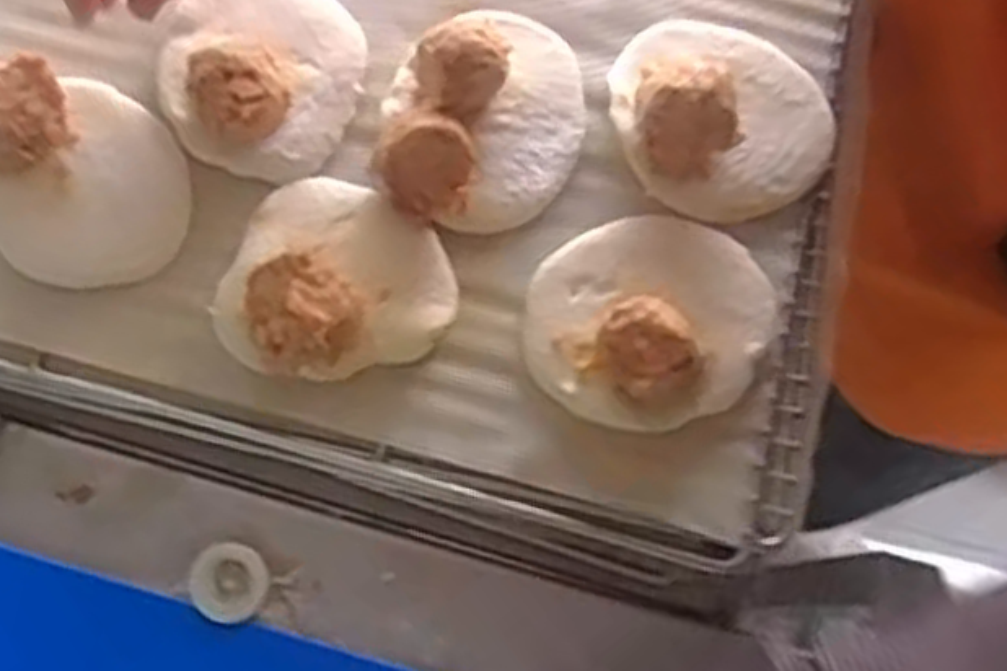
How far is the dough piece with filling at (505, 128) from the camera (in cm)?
50.7
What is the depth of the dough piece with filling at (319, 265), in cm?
48.5
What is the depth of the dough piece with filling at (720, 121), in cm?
50.5
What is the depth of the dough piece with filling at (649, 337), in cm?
48.1
